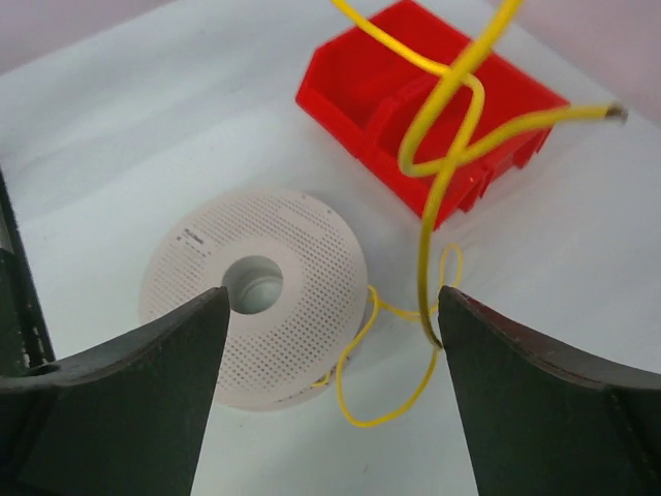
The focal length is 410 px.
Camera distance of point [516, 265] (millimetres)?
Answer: 410
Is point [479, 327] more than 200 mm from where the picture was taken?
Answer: No.
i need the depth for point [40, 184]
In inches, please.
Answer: 19.7
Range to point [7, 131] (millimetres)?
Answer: 546
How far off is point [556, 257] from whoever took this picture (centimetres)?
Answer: 41.0
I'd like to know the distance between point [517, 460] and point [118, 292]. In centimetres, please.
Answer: 43.5
